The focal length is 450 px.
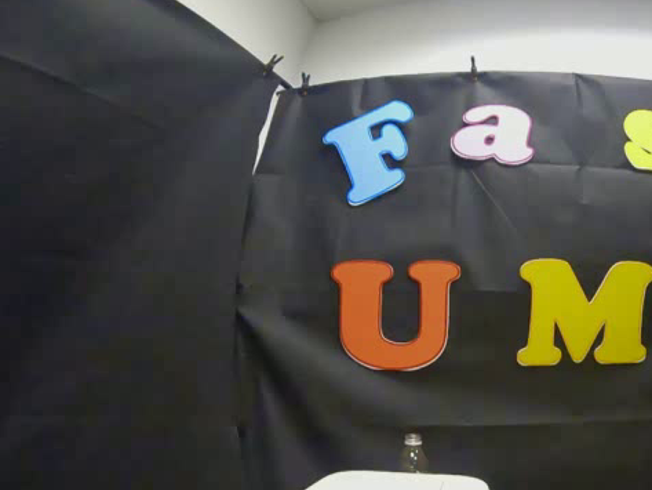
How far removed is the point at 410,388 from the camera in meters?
0.955

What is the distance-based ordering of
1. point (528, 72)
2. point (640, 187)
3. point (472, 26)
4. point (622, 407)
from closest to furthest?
point (622, 407)
point (640, 187)
point (528, 72)
point (472, 26)

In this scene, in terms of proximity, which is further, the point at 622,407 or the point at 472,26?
the point at 472,26

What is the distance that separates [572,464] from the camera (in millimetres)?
775

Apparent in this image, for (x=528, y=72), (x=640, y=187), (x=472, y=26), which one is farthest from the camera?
(x=472, y=26)

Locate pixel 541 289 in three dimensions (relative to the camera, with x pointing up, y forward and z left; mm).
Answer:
(-107, 914, -487)

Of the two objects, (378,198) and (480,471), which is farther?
(378,198)

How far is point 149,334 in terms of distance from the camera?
2.941ft

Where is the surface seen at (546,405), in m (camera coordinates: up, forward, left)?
(-0.412, 0.844, -0.489)

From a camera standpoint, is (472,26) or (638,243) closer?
(638,243)

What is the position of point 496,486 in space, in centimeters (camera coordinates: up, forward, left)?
(-63.4, 81.9, -36.1)

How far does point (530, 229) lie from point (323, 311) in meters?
0.546

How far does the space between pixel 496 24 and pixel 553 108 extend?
2.773 ft

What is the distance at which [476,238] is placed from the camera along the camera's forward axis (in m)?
1.003

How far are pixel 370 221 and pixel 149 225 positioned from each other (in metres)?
0.541

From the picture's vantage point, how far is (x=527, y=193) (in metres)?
0.984

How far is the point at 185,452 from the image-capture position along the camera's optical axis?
0.877 m

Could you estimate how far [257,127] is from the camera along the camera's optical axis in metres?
1.263

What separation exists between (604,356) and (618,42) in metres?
1.456

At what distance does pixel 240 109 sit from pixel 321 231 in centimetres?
48.2

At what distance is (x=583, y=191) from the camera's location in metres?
0.930

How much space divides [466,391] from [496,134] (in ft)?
2.438

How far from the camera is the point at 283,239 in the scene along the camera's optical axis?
1166mm
